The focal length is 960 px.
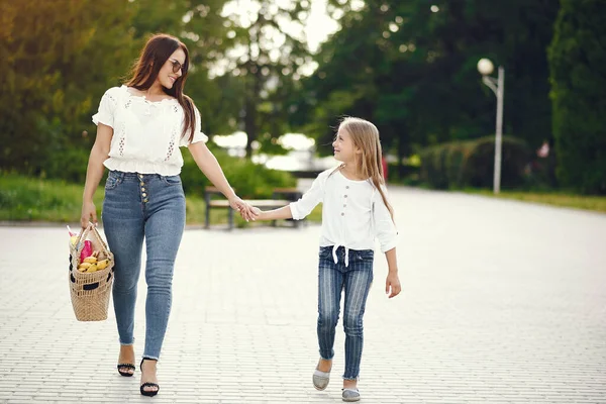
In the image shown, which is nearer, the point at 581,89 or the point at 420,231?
the point at 420,231

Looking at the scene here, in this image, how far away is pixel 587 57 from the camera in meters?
34.2

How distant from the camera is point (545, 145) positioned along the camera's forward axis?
4716cm

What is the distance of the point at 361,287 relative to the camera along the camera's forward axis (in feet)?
16.8

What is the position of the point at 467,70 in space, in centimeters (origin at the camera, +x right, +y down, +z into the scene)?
(812, -652, 4744)

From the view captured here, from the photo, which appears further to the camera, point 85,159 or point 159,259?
point 85,159

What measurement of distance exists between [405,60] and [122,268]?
49.8 m

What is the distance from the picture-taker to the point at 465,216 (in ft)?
76.3

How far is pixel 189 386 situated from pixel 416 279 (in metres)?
5.94

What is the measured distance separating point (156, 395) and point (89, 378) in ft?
1.87

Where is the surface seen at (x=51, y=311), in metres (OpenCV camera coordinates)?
(-2.03, 0.88, 7.72)

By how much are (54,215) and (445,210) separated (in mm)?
11836

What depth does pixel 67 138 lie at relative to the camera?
87.2 ft

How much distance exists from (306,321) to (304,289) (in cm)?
195

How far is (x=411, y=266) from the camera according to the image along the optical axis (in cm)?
1225

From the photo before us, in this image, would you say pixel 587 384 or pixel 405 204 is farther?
pixel 405 204

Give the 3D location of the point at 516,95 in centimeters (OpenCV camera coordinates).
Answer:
(1040, -519, 4669)

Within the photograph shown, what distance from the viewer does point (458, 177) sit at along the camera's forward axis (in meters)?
41.4

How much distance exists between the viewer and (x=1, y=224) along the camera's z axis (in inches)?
638

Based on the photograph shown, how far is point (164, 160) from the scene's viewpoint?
5039 millimetres

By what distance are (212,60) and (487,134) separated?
14493 mm

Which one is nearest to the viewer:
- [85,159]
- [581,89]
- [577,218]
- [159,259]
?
[159,259]

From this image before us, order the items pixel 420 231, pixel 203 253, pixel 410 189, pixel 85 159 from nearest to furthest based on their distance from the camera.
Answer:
pixel 203 253 → pixel 420 231 → pixel 85 159 → pixel 410 189
